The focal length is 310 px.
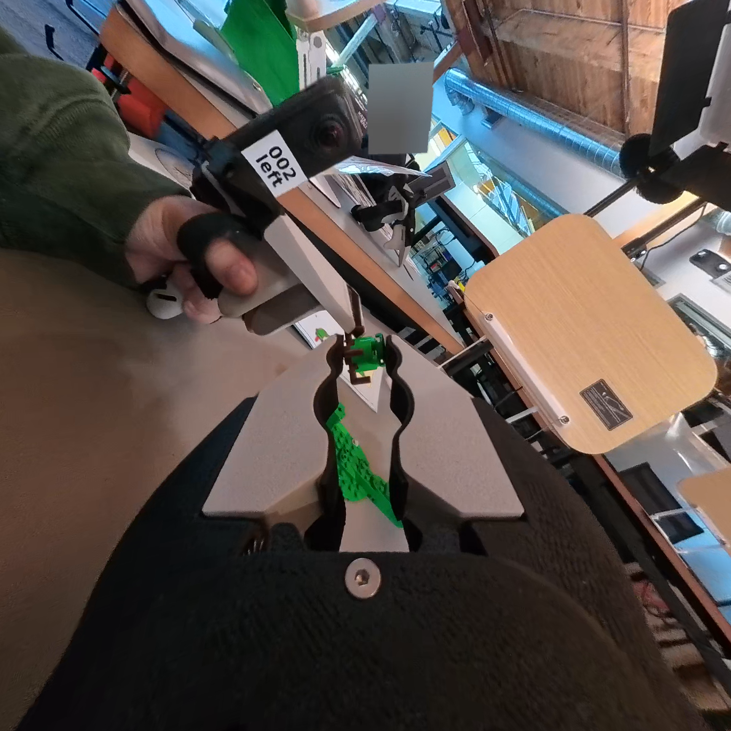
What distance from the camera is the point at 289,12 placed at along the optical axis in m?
0.45

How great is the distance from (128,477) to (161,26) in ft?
1.25

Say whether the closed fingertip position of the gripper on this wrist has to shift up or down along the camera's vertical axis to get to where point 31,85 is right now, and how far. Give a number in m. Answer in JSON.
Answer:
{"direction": "up", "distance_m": 0.111}

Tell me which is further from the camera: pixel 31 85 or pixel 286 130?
pixel 286 130

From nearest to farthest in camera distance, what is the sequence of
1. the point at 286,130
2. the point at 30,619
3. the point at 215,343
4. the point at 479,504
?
the point at 479,504
the point at 30,619
the point at 286,130
the point at 215,343

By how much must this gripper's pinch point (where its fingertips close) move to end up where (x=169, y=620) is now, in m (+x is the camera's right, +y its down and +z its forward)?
(-0.029, 0.051, -0.108)

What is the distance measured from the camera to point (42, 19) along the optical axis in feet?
5.06

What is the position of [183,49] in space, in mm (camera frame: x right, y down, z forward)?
(-171, -297, 288)

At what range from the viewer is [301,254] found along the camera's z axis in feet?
0.47

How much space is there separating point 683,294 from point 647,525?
3131 millimetres

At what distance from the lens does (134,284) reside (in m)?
0.20

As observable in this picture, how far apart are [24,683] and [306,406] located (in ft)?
0.41

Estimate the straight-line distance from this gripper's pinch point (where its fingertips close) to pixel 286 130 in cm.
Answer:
15.8

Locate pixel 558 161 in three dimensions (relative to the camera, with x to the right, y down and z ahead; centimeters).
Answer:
(271.0, -285.9, 430.1)

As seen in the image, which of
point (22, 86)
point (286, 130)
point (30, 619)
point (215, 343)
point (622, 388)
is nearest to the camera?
point (30, 619)

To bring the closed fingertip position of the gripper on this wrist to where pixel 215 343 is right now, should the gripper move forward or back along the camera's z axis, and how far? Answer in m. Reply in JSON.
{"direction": "forward", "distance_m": 0.085}

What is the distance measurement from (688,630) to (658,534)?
304 millimetres

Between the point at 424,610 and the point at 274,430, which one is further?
the point at 274,430

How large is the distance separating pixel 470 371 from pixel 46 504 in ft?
8.68

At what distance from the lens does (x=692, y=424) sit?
4.447 feet

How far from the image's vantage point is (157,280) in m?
0.20

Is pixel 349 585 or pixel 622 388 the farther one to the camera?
pixel 622 388

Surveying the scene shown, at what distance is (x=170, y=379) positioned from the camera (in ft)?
0.63

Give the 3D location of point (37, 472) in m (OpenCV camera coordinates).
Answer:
(-0.133, 0.043, 0.124)

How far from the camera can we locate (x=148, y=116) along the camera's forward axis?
1512mm

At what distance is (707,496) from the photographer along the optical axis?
44.50 inches

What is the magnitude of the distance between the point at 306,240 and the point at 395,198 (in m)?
0.56
